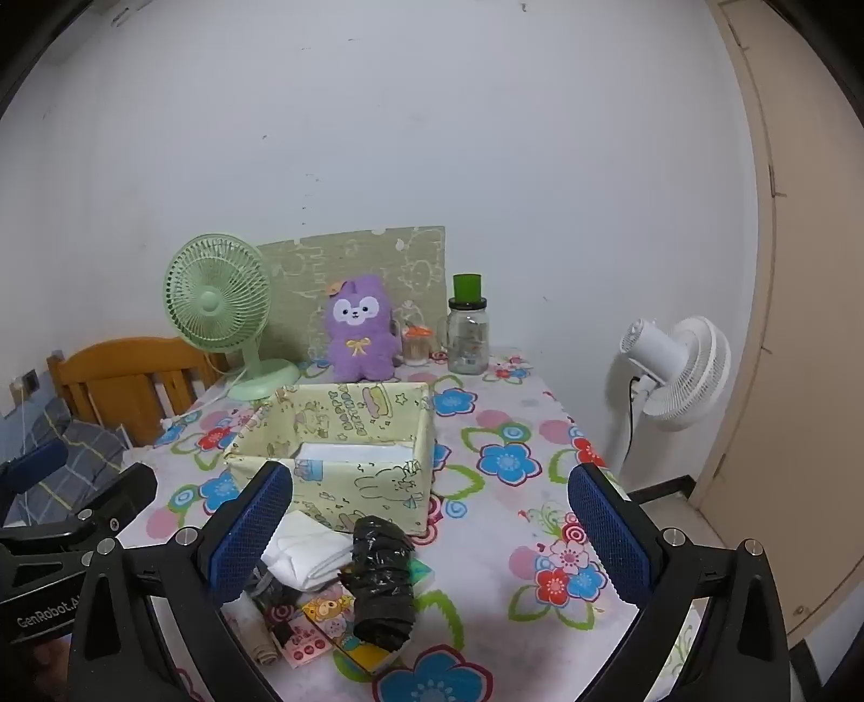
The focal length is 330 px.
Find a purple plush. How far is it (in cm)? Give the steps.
Location: (359, 329)
Opposite edges: (327, 331), (391, 327)
Span in the image = √((391 - 327)² + (331 - 327)²) = 64 px
True span ≈ 12.5 cm
Distance from the camera = focal length × true span / span in the image = 330 × 12.5 / 64 = 64.5 cm
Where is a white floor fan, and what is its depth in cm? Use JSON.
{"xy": [675, 372], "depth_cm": 59.1}
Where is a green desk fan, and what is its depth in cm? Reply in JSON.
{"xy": [218, 302], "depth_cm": 45.9}
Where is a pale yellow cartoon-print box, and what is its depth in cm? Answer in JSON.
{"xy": [372, 486], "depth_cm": 26.3}
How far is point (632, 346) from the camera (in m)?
0.62
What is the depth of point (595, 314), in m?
0.74
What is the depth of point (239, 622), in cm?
18.1
